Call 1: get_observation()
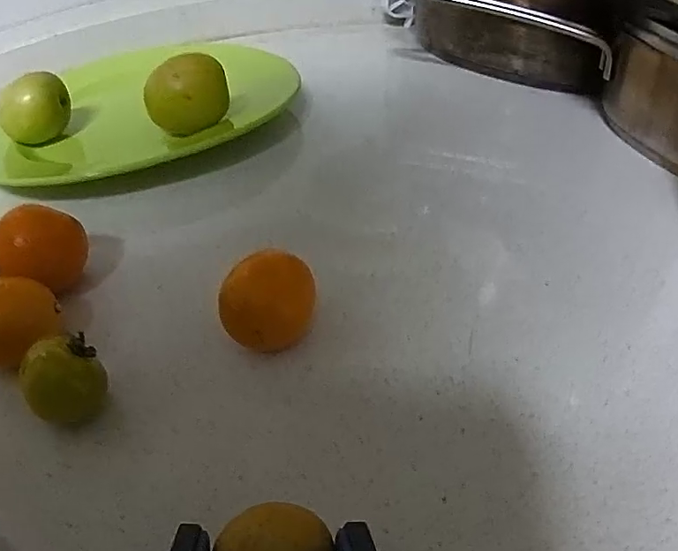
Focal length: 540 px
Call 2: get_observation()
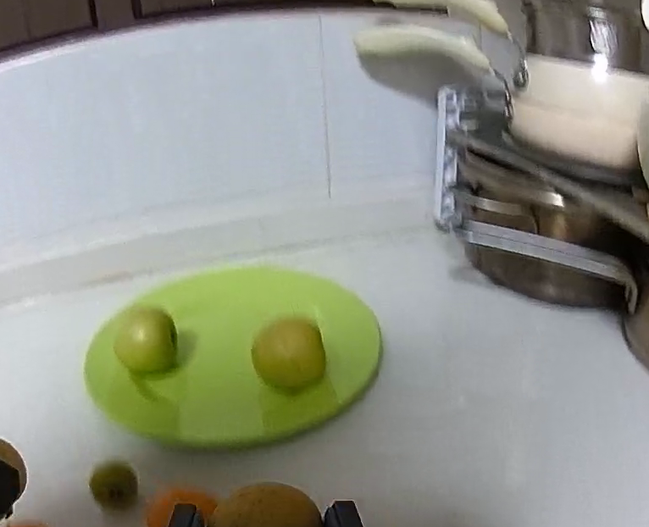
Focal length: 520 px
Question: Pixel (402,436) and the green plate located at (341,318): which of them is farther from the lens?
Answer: The green plate located at (341,318).

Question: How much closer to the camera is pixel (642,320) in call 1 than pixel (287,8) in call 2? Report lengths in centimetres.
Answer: 33.3 centimetres.

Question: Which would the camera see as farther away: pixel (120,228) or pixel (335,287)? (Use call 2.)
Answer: Pixel (120,228).

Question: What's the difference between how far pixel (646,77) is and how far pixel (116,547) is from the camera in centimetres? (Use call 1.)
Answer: 18.5 centimetres.

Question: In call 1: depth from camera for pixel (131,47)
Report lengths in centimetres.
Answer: 46.8 centimetres.

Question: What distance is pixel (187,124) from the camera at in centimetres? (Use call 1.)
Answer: 29.1 centimetres.

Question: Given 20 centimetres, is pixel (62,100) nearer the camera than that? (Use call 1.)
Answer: No.

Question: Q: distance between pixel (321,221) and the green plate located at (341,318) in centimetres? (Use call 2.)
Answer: 18.4 centimetres.

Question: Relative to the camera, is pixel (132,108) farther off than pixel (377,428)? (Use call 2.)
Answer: Yes.

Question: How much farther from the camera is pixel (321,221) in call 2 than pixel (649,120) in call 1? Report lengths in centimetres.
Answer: 24.9 centimetres.

